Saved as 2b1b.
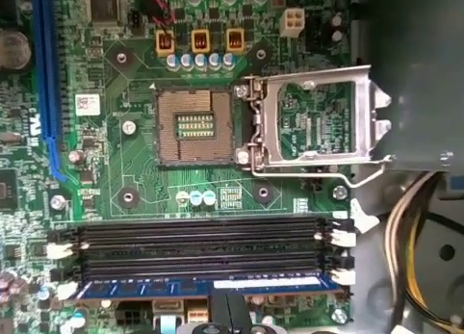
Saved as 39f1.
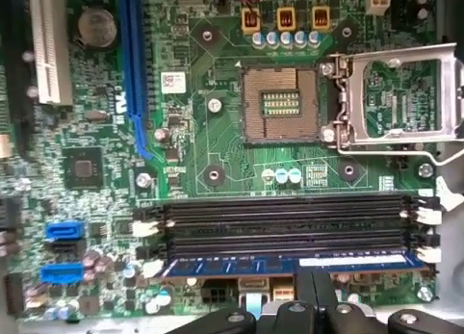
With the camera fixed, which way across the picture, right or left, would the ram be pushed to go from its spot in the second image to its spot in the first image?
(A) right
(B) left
B
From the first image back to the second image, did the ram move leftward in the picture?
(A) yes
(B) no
B
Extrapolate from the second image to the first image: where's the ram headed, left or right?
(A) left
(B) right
A
